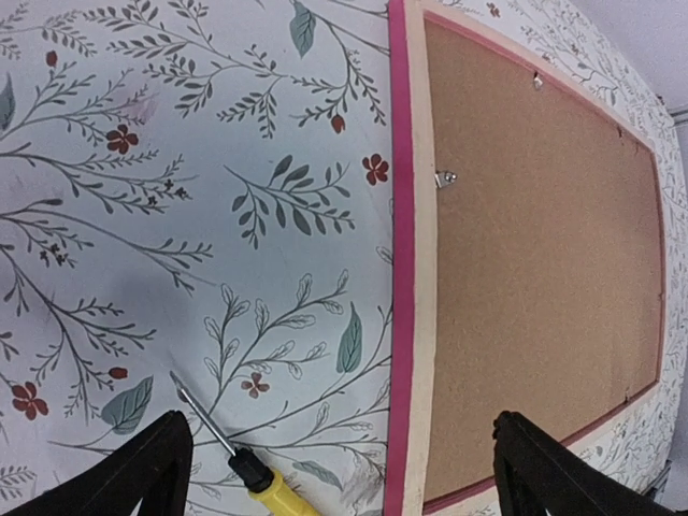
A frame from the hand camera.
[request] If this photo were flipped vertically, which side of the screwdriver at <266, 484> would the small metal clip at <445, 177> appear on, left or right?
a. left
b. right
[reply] b
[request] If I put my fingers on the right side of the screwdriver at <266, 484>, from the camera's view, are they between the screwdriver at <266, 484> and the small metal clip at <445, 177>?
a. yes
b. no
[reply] a
